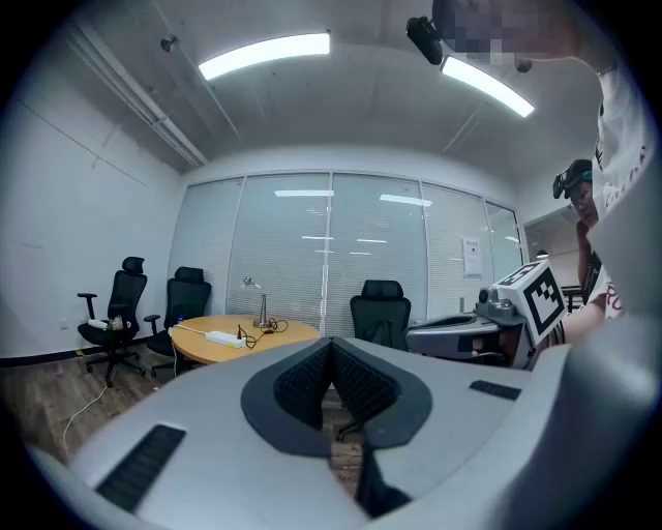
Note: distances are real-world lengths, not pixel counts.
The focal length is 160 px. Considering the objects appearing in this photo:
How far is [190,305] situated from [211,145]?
244.7 cm

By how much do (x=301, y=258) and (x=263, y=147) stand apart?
1.658m

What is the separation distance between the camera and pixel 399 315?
3.938ft

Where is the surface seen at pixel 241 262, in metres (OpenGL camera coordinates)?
(-0.955, 0.003, -1.558)

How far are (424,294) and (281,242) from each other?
5.176ft

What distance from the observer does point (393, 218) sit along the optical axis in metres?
1.567

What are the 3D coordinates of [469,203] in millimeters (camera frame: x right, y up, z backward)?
(1841, 785, -1579)

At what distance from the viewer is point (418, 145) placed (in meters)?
1.690

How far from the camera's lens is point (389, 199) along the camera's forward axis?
1599 millimetres

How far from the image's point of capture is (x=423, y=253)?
150.9 centimetres

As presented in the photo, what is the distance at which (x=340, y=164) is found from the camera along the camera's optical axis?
1669mm

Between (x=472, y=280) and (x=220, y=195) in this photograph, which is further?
(x=220, y=195)

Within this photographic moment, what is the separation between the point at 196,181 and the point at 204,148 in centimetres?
69.7

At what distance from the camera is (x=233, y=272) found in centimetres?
154.7

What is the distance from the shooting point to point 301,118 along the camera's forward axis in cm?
179.2

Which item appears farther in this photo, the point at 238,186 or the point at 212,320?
the point at 238,186

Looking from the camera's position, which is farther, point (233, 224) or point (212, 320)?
point (233, 224)

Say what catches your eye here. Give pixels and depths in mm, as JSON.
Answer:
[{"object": "lamp", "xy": [263, 314], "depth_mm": 1102}, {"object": "table", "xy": [284, 336], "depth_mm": 927}, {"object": "strip", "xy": [223, 336], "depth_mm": 696}]
